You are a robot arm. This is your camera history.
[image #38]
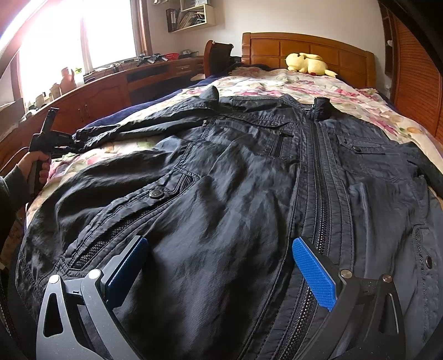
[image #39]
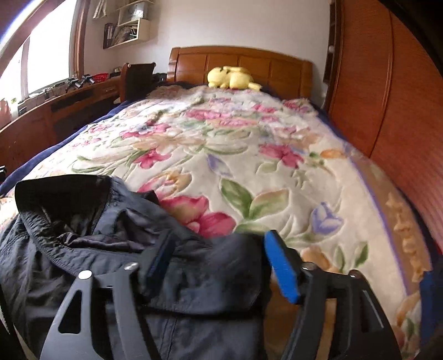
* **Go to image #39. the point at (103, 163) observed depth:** 13.8 in
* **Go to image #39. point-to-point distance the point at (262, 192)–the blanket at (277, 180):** 2.3 in
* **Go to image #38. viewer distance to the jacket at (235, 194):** 6.1 in
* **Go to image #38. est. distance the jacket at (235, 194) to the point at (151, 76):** 56.1 in
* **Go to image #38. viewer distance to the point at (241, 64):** 52.1 in
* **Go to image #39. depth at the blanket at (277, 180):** 13.1 in
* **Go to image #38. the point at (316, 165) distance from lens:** 7.9 in
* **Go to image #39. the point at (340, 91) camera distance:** 32.6 in
